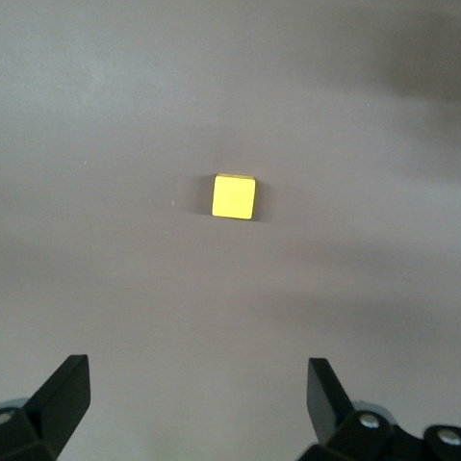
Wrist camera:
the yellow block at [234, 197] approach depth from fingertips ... 30.6 cm
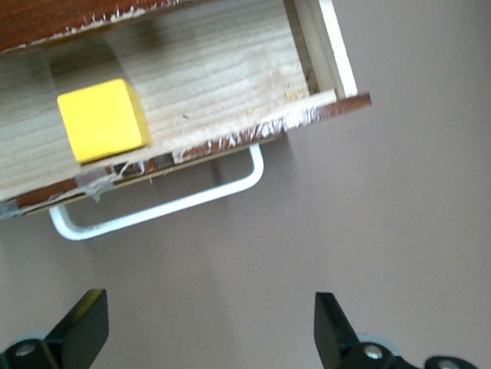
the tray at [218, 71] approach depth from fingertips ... 16.1 cm
